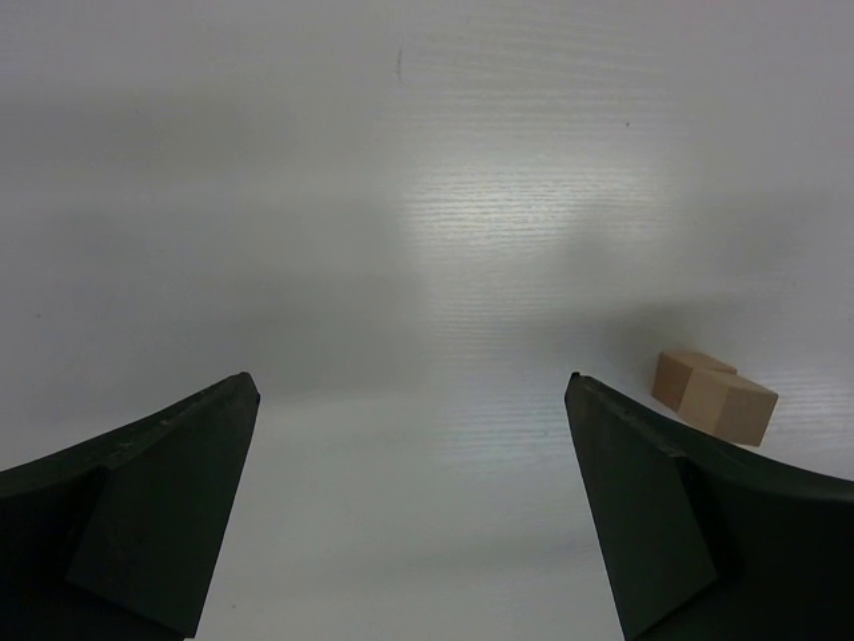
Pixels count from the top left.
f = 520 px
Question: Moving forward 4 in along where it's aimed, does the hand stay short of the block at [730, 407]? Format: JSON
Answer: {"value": false}

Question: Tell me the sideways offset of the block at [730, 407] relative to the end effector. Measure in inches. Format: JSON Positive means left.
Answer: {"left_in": -6.1}

